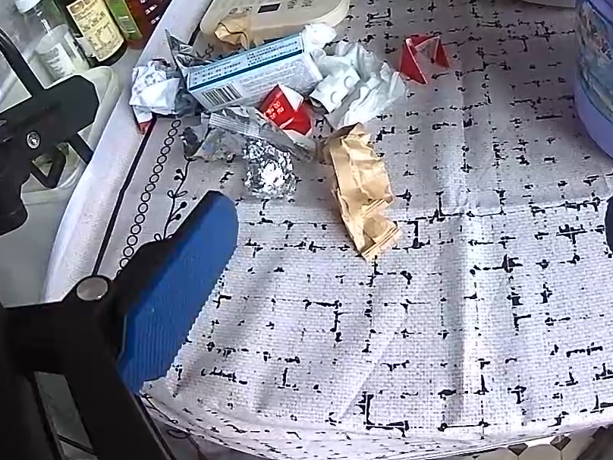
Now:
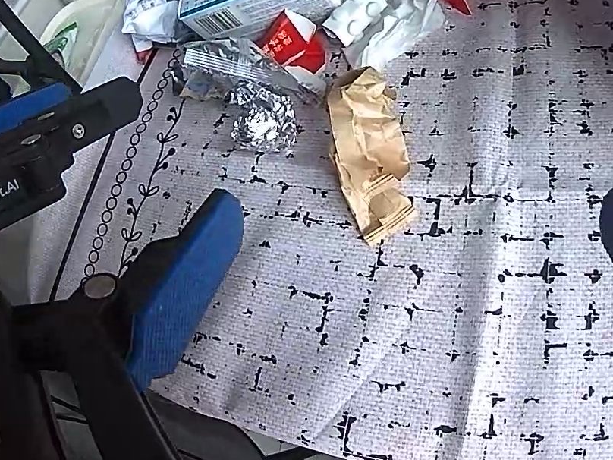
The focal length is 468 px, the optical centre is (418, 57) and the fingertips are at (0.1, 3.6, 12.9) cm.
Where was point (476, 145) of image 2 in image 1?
[441, 179]
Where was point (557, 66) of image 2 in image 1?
[498, 117]
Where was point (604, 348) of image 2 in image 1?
[560, 315]
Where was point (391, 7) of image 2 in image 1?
[363, 80]
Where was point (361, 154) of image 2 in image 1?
[357, 188]
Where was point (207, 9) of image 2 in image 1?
[213, 84]
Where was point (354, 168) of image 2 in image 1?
[351, 200]
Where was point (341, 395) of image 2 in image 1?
[358, 378]
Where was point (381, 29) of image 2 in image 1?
[358, 97]
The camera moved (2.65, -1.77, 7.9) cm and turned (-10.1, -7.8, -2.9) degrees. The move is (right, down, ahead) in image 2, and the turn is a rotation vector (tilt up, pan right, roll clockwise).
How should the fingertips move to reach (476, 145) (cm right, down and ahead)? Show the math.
In image 1: (441, 179)
Lens distortion: small
Corrected for the turn = (441, 179) rotated by (10.1, 7.8, 2.9) degrees = (500, 98)
Shift in y = 98 - 145 = -47 px
Pixels from centre = 98 - 57 = 41 px
Depth = (focal length * move down - pixels from centre * move ahead) / shift = (468 * (-1.77) - 41 * 7.9) / (-47) = (-828.36 - 323.9) / (-47) = -1152.26 / (-47) = 24.5 cm
Right of the camera = (x - centre x) * depth / focal length = (476 - 418) * 24.5 / 468 = 3.0 cm
Down from the camera = (y - centre y) * depth / focal length = (145 - 57) * 24.5 / 468 = 4.6 cm
From the fingertips = (right, down, depth) - fingertips = (3.0, 4.6, 24.5) - (0.1, 3.6, 12.9) = (2.9, 1.0, 11.6) cm
Between the fingers? no
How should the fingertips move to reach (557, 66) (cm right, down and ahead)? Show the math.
In image 1: (498, 117)
Lens distortion: small
Corrected for the turn = (498, 117) rotated by (10.1, 7.8, 2.9) degrees = (564, 40)
Shift in y = 40 - 66 = -26 px
Pixels from centre = 40 - 57 = -17 px
Depth = (focal length * move down - pixels from centre * move ahead) / shift = (468 * (-1.77) - (-17) * 7.9) / (-26) = (-828.36 - (-134.3)) / (-26) = -694.06 / (-26) = 26.7 cm
Right of the camera ≈ 8.2 cm
Down from the camera ≈ 0.5 cm
From the fingertips = (right, down, depth) - fingertips = (8.2, 0.5, 26.7) - (0.1, 3.6, 12.9) = (8.1, -3.1, 13.8) cm
Between the fingers? no
